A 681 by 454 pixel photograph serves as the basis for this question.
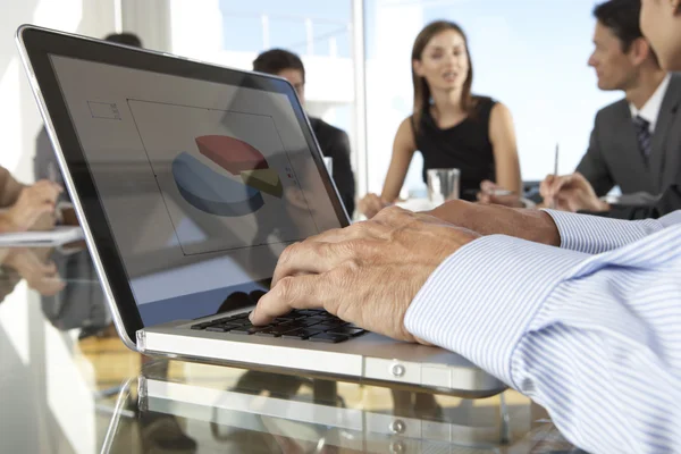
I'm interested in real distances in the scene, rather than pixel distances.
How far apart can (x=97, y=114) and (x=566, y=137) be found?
202 inches

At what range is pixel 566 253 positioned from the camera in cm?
35

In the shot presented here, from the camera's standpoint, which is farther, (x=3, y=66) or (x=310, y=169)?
(x=3, y=66)

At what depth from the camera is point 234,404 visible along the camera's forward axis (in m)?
0.34

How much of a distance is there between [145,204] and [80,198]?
60mm

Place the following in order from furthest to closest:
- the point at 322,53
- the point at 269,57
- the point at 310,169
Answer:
1. the point at 322,53
2. the point at 269,57
3. the point at 310,169

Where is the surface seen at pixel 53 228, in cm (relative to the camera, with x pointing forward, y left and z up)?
(158, 66, 0)

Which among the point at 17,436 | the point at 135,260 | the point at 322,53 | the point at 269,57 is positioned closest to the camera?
the point at 17,436

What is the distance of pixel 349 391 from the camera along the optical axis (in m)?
0.37

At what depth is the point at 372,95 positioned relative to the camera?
5.17 meters

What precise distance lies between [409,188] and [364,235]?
475cm

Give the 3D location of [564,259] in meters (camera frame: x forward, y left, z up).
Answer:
(0.33, -0.11, -0.02)

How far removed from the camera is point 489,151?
10.9 feet

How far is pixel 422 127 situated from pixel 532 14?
237 centimetres

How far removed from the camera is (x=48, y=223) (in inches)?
61.4

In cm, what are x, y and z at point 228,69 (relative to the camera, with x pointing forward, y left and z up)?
(69, 11, 16)

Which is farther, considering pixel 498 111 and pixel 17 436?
pixel 498 111

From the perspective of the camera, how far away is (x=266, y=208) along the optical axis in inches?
24.8

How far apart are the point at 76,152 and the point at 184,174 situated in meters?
0.10

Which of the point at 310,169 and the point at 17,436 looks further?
the point at 310,169

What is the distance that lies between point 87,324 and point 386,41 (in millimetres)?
4934

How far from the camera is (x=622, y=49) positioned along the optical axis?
335 cm

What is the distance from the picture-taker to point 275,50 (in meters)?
3.22
